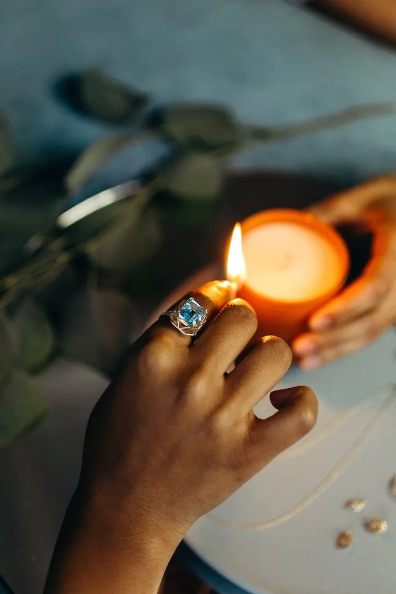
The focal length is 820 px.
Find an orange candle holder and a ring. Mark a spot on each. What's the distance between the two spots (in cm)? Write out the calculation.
Orange candle holder: pixel (291, 308), depth ≈ 49.7 cm
Ring: pixel (187, 317), depth ≈ 44.0 cm
Difference across the image ≈ 6.3 cm
Depth difference = 49.7 − 44.0 = 5.7 cm
Total distance = √(difference across the image² + depth difference²) = √(6.3² + 5.7²) = 8.5 cm
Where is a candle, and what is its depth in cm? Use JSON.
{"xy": [286, 268], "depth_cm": 54.6}
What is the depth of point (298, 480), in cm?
51.2
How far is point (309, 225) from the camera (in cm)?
55.7
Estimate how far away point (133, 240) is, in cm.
62.3
